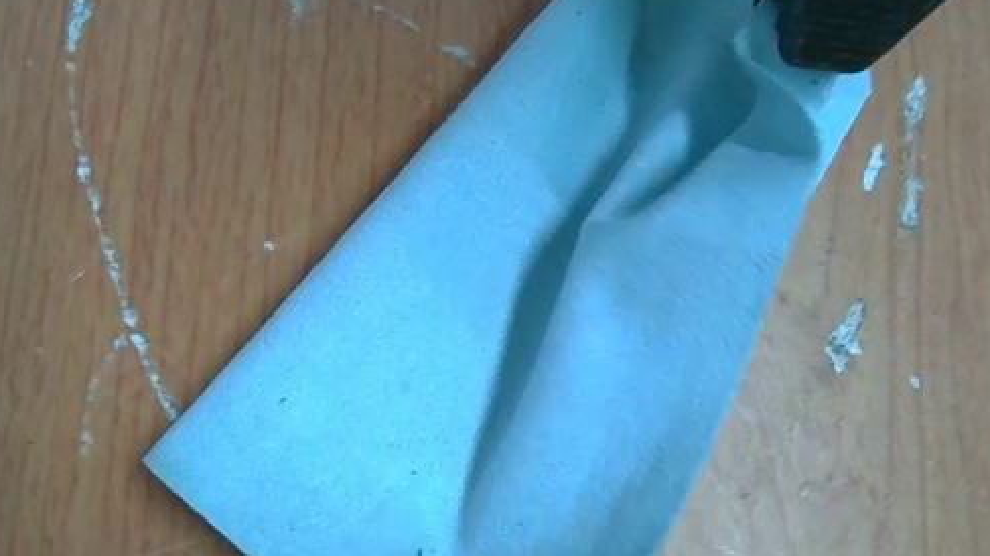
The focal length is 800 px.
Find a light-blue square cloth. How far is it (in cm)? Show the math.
Location: (469, 423)
Edges: (411, 162), (715, 434)
Span in pixels = sqrt((715 - 411)^2 + (434 - 162)^2) = 408 px
True span ≈ 6.3 cm
Depth = focal length * true span / span in pixels = 800 * 6.3 / 408 = 12.4 cm
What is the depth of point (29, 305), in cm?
11.9
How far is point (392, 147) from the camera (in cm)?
13.3
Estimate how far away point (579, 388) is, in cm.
11.9
